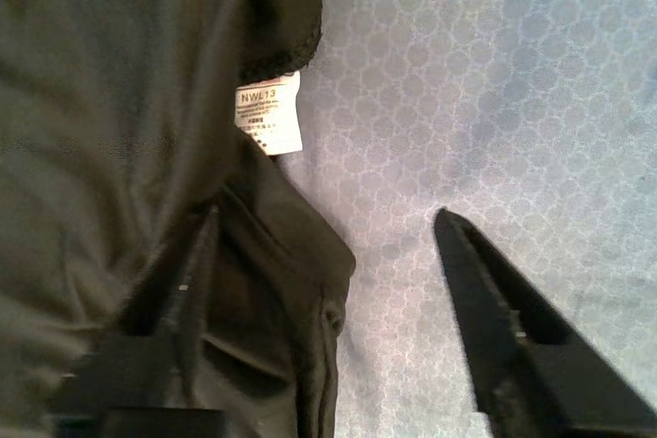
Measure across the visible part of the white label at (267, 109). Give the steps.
Physical size ≈ 2.5 cm
Edges: (267, 80), (269, 155)
Size in pixels = √((269 - 267)² + (155 - 80)²) = 75 px
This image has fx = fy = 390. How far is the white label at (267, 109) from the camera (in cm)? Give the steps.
Depth = focal length × physical size / size in pixels = 390 × 2.5 / 75 = 13.0 cm
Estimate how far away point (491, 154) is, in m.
0.139
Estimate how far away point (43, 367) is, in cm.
15.6
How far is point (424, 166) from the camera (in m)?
0.142
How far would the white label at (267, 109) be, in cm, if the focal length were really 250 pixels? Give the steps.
Depth = focal length × physical size / size in pixels = 250 × 2.5 / 75 = 8.3 cm
